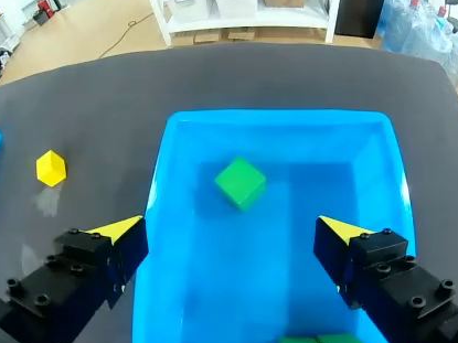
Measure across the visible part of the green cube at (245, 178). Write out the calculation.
Actual span ~ 3.4 cm
Edge pixels: (227, 198), (256, 168)
Apparent span = sqrt((256 - 227)**2 + (198 - 168)**2) = 42 px
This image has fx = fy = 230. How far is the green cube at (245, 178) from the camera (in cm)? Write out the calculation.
Distance = focal length * actual span / apparent span = 230 * 3.4 / 42 = 18.6 cm
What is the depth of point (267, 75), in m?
0.279
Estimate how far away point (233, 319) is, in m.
0.148
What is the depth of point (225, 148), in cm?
19.4
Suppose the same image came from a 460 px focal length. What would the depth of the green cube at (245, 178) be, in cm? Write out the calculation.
Distance = focal length * actual span / apparent span = 460 * 3.4 / 42 = 37.2 cm
